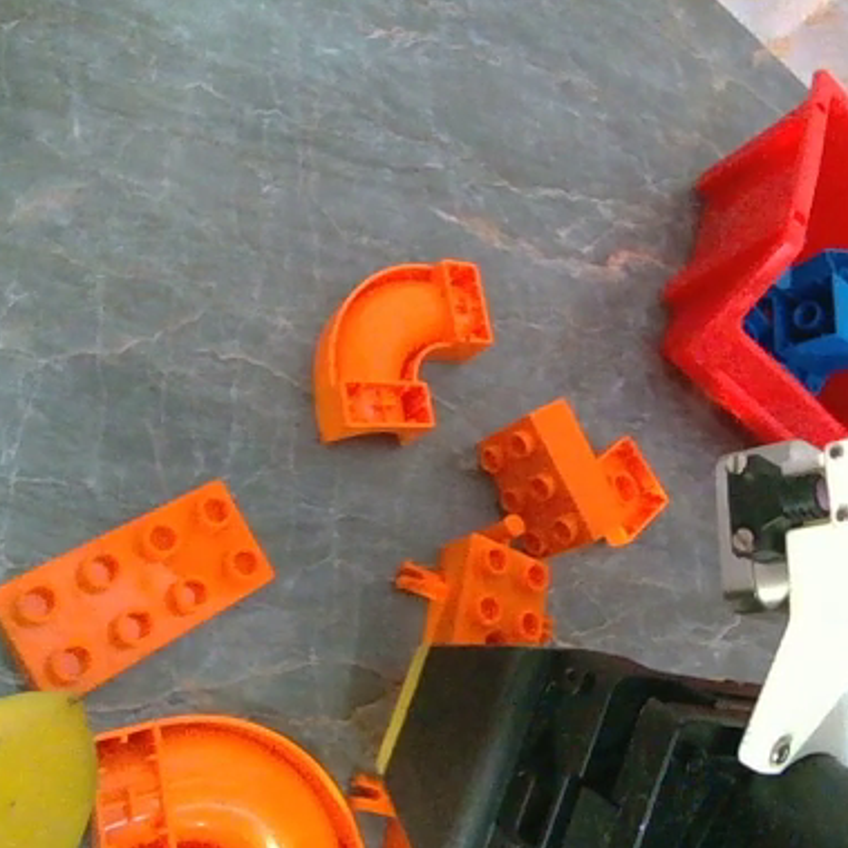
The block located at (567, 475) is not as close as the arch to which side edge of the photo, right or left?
left

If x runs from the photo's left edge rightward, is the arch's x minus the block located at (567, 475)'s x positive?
no

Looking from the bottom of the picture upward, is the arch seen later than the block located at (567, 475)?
yes

